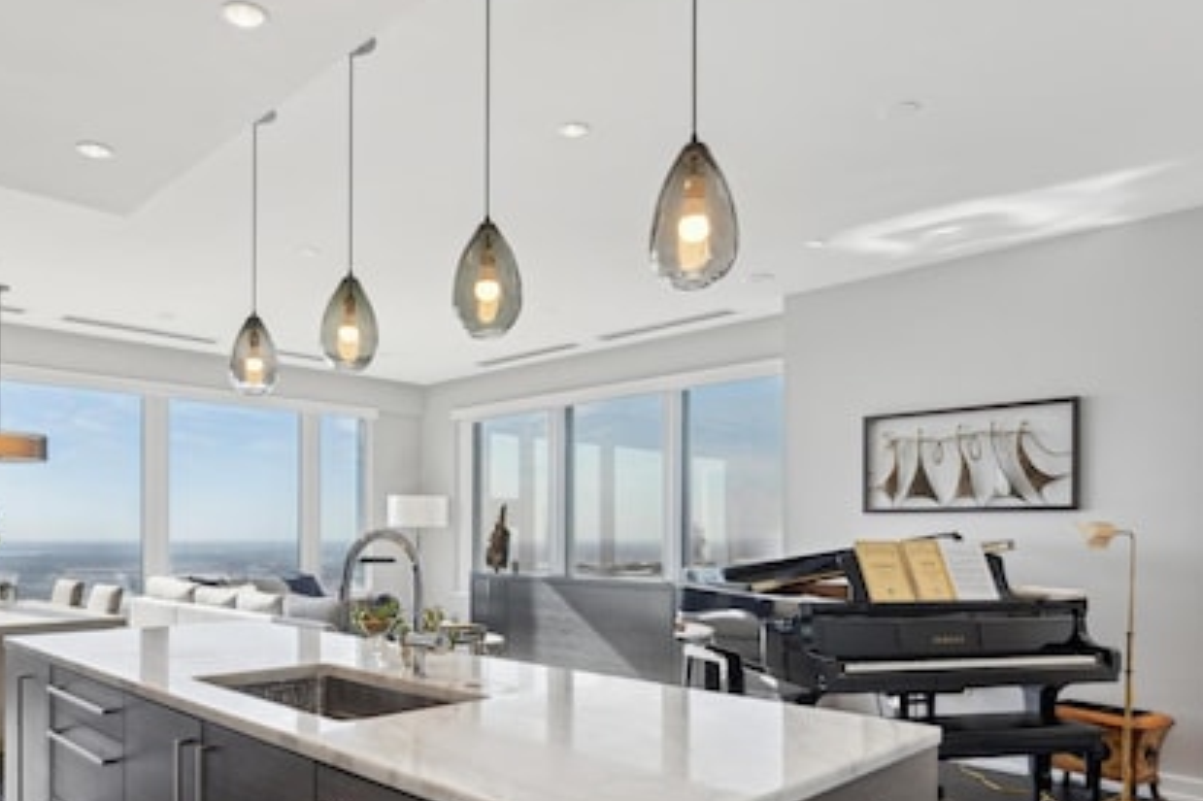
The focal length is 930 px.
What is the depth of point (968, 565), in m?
4.03
